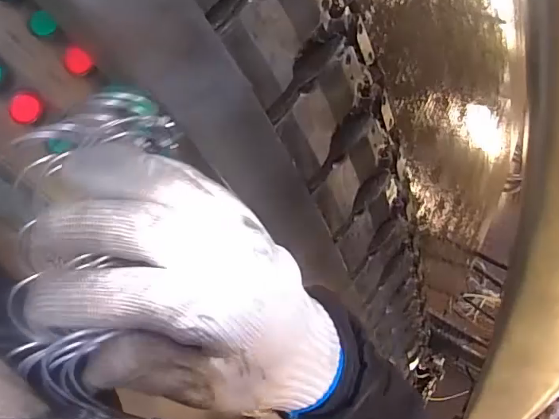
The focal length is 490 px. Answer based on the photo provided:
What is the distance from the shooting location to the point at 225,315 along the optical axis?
181 mm

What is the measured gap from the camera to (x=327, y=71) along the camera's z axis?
34.2cm

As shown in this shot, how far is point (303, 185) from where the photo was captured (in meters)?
0.37

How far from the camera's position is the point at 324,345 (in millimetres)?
244

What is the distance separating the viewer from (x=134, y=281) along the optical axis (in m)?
0.17

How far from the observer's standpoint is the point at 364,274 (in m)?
0.53

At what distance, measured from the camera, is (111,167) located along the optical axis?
0.20 meters
